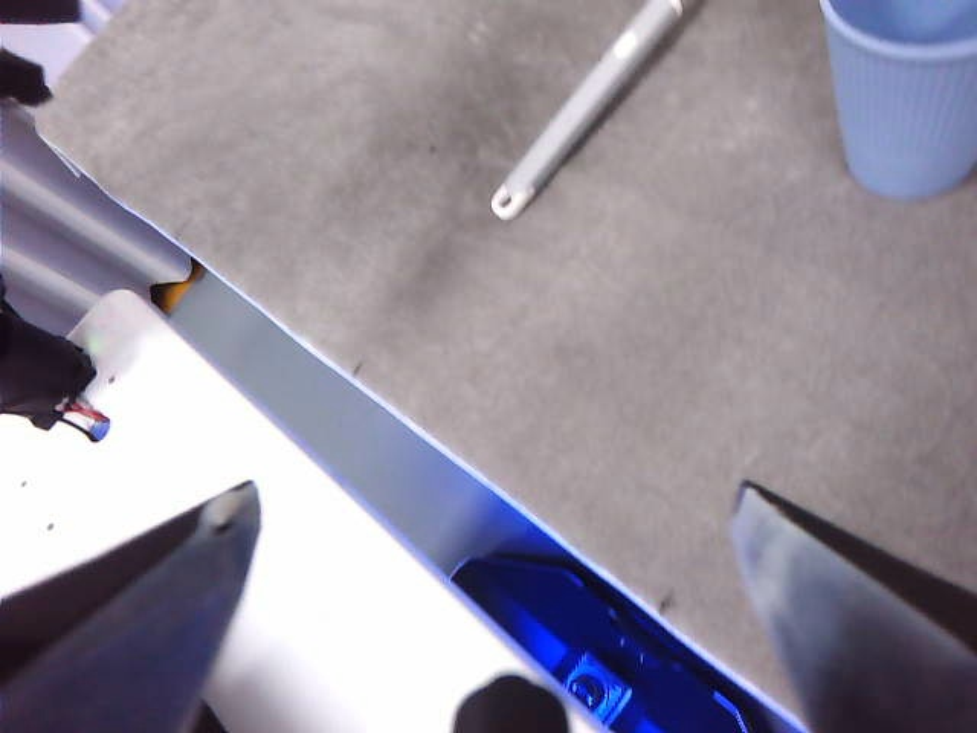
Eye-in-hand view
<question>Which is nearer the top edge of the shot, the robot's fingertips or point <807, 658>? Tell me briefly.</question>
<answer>The robot's fingertips are nearer the top of the shot than point <807, 658>.</answer>
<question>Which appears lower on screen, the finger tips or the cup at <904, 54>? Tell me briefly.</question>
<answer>In the photo, the finger tips appear lower than the cup at <904, 54>.</answer>
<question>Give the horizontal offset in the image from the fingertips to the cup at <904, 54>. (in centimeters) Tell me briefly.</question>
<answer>Estimate: 14.4 centimeters right.</answer>
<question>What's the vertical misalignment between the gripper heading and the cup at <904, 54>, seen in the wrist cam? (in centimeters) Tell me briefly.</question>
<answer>Around 8.7 centimeters up, I think.</answer>
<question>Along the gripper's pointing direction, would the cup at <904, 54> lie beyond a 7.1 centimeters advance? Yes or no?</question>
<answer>yes</answer>
